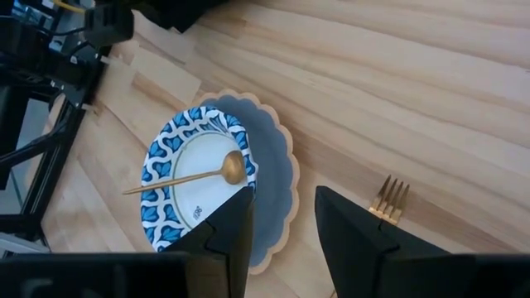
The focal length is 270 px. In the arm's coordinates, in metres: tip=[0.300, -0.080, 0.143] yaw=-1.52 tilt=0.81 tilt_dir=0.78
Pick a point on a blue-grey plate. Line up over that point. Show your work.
Blue-grey plate: at (277, 195)
Spot straight below the gripper: (376, 205)
Offset right in the picture: about -0.094 m
Offset up in the picture: about 0.011 m
Picture right, in the arm's axes = (cos(yaw), sin(yaw)) = (cos(-1.52), sin(-1.52)) = (0.051, -0.999)
Picture up, in the arm's axes = (-sin(yaw), cos(yaw)) = (0.999, 0.051)
Move = offset right * picture right + offset up * picture up = -0.094 * (0.051, -0.999) + 0.011 * (0.999, 0.051) = (0.006, 0.094) m
New position = tip + move = (0.300, -0.080) + (0.006, 0.094) = (0.306, 0.014) m
Distance to move = sqrt(0.006^2 + 0.094^2) = 0.094 m
Lined up to begin with (within 0.02 m)? 0.094 >= 0.02, so no
